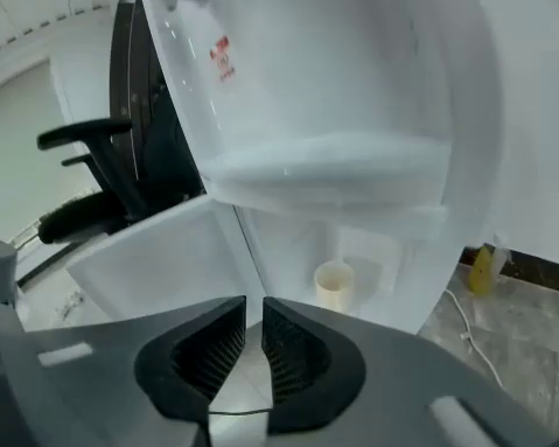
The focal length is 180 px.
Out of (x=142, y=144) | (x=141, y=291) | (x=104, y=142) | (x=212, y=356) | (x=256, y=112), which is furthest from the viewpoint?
(x=142, y=144)

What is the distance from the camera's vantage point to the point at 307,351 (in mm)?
66

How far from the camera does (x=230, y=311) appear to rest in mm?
88

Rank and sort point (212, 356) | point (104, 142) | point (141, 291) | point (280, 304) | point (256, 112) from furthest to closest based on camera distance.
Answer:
1. point (104, 142)
2. point (141, 291)
3. point (256, 112)
4. point (280, 304)
5. point (212, 356)

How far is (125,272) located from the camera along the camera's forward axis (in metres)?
0.21

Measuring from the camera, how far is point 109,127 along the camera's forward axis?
0.27m

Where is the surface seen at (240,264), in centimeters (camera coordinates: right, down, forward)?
(-7.1, 7.7, 31.9)

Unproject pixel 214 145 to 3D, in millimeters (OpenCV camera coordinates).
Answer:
(-82, -101, 204)

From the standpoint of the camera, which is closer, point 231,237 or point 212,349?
point 212,349

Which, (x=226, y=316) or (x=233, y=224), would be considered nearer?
(x=226, y=316)

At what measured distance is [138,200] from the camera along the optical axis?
38.0 centimetres

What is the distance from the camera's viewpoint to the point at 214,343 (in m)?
0.07

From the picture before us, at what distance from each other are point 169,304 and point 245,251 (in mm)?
168

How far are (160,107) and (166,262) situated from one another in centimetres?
90.3

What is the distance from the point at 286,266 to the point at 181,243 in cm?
21.9

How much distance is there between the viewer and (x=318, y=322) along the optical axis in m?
0.07

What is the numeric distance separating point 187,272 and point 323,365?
27.4 cm

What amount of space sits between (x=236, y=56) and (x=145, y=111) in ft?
3.49

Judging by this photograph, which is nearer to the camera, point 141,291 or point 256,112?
point 256,112

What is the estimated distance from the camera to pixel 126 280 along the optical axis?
211mm

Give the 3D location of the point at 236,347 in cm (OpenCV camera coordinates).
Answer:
(-2.4, 7.5, 9.3)

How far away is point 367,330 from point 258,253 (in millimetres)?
273

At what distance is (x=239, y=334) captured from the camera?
0.10m
